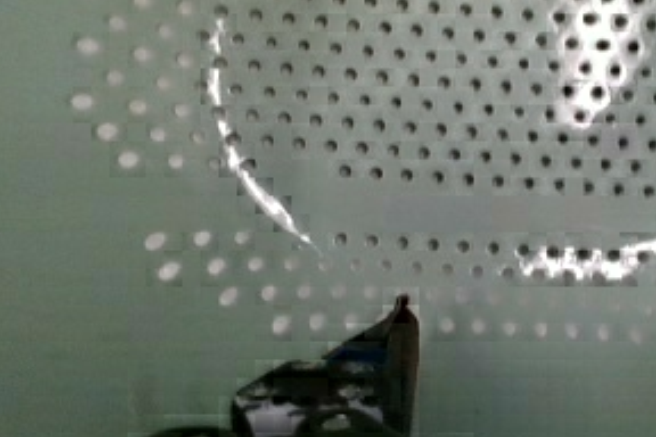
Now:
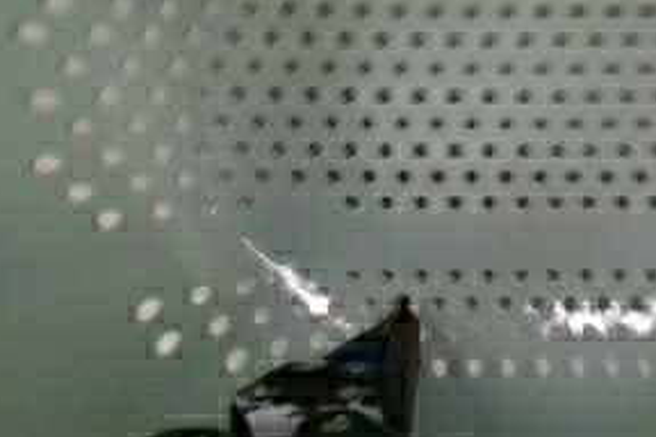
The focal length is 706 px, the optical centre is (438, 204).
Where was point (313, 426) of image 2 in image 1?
on the gripper
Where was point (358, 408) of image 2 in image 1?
on the gripper
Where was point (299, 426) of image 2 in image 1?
on the gripper
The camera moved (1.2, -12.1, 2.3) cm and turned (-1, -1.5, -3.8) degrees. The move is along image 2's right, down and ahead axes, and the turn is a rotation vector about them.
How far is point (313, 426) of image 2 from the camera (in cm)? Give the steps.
Same point in image 1: it moves with the camera, so can't triangulate
Estimated depth: about 10.4 cm
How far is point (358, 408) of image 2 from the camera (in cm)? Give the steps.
Same point in image 1: it moves with the camera, so can't triangulate
Estimated depth: about 10.9 cm
